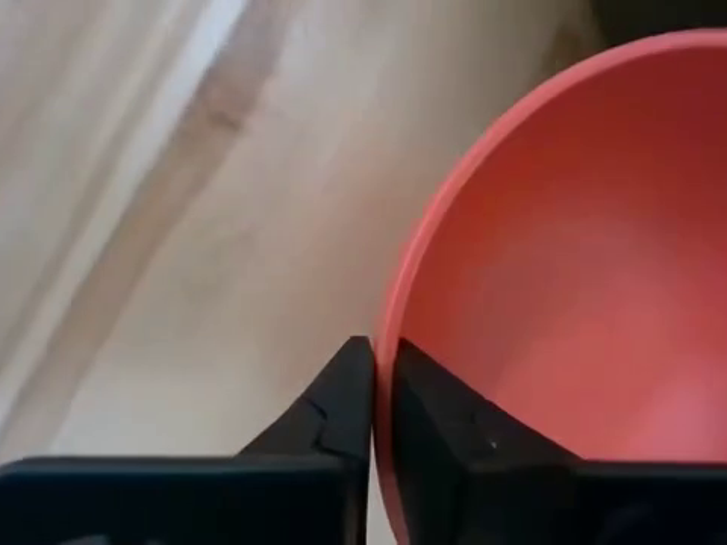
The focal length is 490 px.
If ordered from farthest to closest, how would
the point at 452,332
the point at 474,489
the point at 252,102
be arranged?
1. the point at 252,102
2. the point at 452,332
3. the point at 474,489

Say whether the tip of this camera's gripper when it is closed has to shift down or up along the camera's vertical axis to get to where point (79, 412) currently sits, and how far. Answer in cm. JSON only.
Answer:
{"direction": "down", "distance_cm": 2.0}

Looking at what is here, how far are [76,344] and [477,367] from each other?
0.110 metres

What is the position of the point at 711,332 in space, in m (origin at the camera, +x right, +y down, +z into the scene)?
(0.101, 0.018, 0.147)

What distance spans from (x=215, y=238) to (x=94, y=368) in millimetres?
50

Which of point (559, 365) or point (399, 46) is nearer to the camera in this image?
point (559, 365)

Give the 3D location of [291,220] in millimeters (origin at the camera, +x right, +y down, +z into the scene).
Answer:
(-23, -17, 155)

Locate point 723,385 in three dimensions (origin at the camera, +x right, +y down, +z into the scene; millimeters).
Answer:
(105, 33, 147)

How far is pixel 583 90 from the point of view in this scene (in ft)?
0.355

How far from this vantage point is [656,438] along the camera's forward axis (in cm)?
14.6

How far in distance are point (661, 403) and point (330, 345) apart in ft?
0.333

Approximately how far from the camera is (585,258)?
13.7 centimetres

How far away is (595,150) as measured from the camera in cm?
12.3

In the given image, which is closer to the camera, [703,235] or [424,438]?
[424,438]

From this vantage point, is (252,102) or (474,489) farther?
(252,102)

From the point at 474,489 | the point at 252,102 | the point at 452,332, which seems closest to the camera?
the point at 474,489

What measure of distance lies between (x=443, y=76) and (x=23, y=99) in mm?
129

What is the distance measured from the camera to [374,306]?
17.3cm

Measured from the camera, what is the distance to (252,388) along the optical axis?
0.156 m

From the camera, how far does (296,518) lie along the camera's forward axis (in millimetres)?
35

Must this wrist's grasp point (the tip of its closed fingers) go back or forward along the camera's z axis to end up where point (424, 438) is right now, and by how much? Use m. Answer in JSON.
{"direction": "back", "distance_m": 0.039}

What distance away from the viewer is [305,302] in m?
0.161

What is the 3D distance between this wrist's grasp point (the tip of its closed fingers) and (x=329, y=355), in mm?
60

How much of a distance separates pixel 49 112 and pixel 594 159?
0.140m

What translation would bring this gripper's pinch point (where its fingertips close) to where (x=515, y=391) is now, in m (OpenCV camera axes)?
(0.037, 0.013, 0.026)

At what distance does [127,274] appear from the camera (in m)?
0.136
